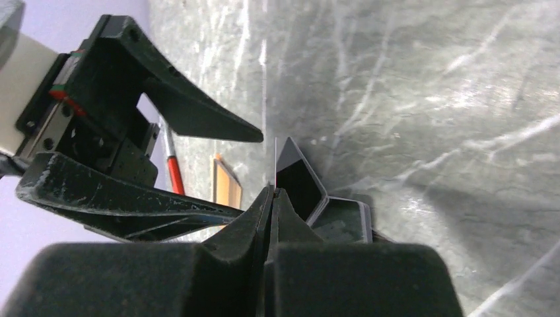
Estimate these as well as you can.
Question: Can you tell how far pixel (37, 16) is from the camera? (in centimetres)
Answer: 53.8

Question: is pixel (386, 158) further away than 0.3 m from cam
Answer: no

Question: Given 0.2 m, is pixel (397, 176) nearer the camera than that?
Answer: yes

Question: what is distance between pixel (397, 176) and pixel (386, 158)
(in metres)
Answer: 0.010

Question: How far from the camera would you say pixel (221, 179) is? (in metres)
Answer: 0.339

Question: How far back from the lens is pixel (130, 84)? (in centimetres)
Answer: 18.4

